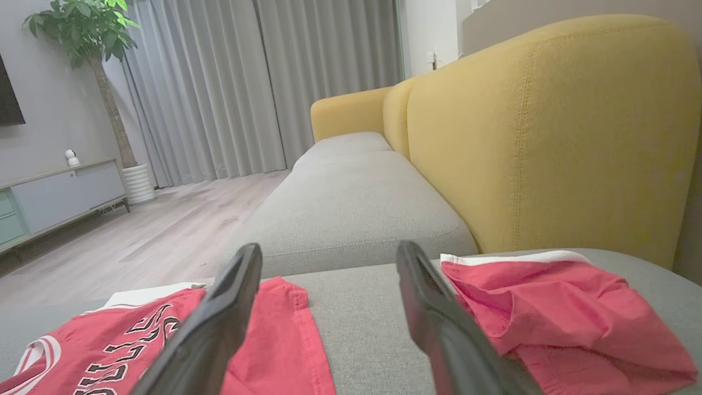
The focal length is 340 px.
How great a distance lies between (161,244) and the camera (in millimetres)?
1880

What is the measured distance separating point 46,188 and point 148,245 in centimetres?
92.3

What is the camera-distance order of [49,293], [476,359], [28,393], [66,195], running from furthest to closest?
[66,195], [49,293], [28,393], [476,359]

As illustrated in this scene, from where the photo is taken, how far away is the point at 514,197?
601 mm

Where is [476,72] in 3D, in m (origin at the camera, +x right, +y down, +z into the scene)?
(0.253, -0.252, 0.720)

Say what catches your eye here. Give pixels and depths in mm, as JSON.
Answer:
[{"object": "yellow backrest", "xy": [542, 131], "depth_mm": 552}, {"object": "potted plant", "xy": [82, 22], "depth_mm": 2706}]

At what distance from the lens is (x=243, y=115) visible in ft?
12.459

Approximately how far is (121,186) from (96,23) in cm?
140.1

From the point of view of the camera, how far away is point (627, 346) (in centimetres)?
23.6

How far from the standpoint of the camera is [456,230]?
0.703 metres

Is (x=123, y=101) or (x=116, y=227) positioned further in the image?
(x=123, y=101)

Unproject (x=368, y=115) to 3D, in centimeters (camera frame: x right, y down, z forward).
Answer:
(14.2, -67.8, 287.8)

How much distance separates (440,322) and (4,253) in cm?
308.7

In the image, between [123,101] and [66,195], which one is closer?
[66,195]

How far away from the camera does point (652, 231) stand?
1.918ft

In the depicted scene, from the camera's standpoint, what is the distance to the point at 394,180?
1.024 metres

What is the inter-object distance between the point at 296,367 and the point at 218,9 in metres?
4.090

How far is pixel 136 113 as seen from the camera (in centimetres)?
376.3
